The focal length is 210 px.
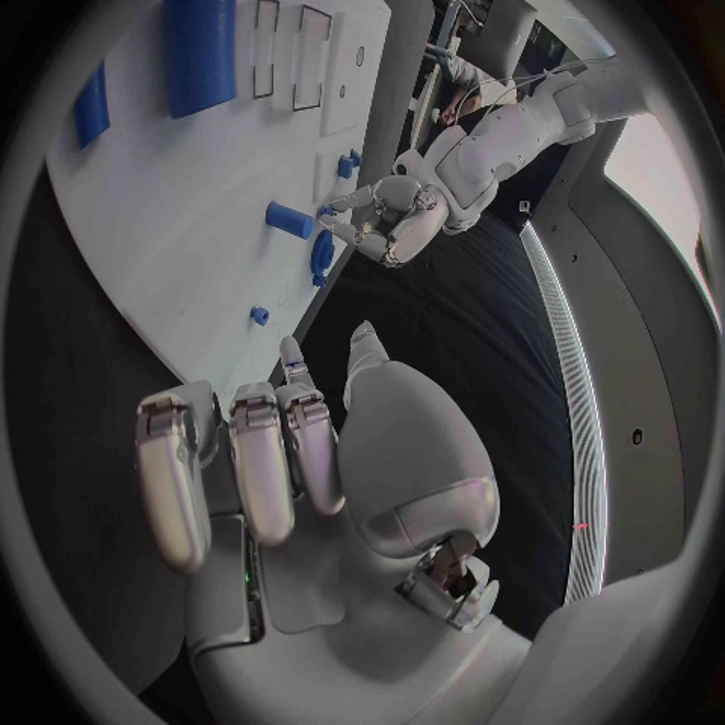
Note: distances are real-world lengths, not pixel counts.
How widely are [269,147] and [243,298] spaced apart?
101 mm

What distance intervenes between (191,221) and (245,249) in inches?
2.05

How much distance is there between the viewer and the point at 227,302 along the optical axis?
0.13 m

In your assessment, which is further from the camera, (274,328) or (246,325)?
(274,328)

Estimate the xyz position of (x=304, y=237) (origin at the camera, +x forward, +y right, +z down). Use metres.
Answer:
(0.143, -0.040, -0.076)

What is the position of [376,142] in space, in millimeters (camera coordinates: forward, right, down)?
(373, 49, -411)

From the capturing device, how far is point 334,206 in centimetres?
26.7

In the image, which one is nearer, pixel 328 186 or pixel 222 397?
pixel 222 397

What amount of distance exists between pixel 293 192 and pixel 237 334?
0.12m

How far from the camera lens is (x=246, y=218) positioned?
4.86 inches

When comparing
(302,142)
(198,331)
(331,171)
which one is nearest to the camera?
(198,331)

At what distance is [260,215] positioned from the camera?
0.14 m

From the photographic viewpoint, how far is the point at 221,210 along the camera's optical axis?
0.10 meters

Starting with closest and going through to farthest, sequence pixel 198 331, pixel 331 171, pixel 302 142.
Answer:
pixel 198 331 < pixel 302 142 < pixel 331 171

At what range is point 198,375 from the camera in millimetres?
122

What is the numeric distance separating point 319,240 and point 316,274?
45 millimetres

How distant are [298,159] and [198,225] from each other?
4.67 inches

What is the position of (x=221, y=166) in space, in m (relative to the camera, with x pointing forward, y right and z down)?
(0.087, -0.083, -0.096)

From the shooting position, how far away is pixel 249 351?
8.03 inches

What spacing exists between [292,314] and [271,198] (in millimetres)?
162

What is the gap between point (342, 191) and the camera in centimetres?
28.3

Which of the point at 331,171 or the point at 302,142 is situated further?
the point at 331,171

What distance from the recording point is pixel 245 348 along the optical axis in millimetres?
177
